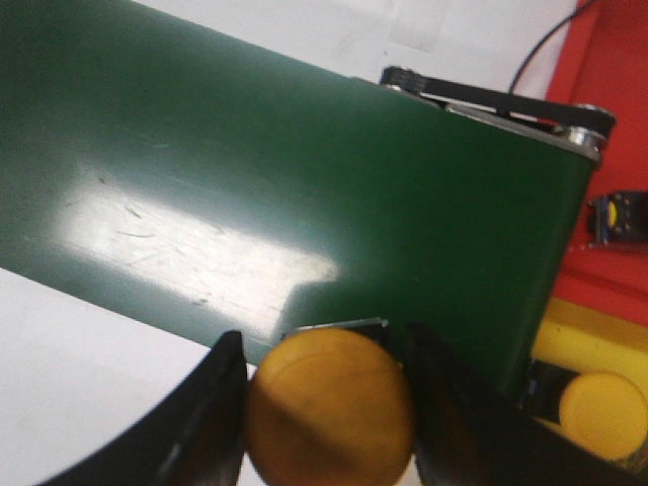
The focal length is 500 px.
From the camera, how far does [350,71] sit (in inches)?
12.84

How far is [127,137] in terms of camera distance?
24.8cm

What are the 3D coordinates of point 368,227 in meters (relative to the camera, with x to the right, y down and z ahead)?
(0.023, -0.002, 0.241)

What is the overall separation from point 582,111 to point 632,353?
14.9 cm

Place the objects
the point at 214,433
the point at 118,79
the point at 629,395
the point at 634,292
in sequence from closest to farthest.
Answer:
the point at 214,433
the point at 629,395
the point at 118,79
the point at 634,292

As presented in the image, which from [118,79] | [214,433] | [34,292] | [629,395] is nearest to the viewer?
[214,433]

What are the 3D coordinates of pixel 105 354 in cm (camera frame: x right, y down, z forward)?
(-13.1, 7.5, 30.6)

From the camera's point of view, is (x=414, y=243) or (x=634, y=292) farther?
(x=634, y=292)

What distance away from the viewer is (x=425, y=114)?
0.25 metres

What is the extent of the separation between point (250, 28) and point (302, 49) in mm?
37

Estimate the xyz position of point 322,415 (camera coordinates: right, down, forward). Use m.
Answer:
(0.000, 0.035, 0.095)

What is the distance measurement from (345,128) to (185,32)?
9.5 cm

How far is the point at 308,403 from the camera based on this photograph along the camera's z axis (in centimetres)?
9.6

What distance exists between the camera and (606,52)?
1.047ft

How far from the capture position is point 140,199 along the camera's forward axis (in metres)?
0.24

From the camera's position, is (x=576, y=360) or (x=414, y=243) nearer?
(x=414, y=243)

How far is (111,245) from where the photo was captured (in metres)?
0.24

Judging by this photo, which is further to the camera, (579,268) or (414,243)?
(579,268)

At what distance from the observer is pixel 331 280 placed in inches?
9.35

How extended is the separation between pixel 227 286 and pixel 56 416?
15.5cm

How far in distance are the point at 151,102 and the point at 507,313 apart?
200 mm

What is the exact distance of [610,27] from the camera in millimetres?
322
